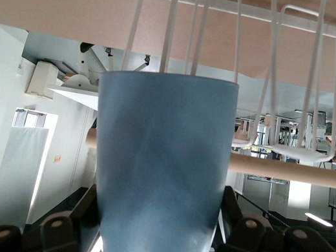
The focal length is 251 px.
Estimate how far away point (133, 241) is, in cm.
10.9
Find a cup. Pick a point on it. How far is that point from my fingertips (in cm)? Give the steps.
Where the fingertips would meet: pixel (162, 194), depth ≈ 16.4 cm
Cup: pixel (163, 168), depth ≈ 10.3 cm
Ahead = object depth − fingertip depth = 10.3 − 16.4 = -6.1 cm
Right of the fingertips ≈ 0.4 cm
Down from the fingertips ≈ -3.4 cm
Distance = √(ahead² + right² + down²) = √((-6.1)² + 0.4² + (-3.4)²) = 7.0 cm
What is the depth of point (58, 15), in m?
0.366
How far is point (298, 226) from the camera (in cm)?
10.3
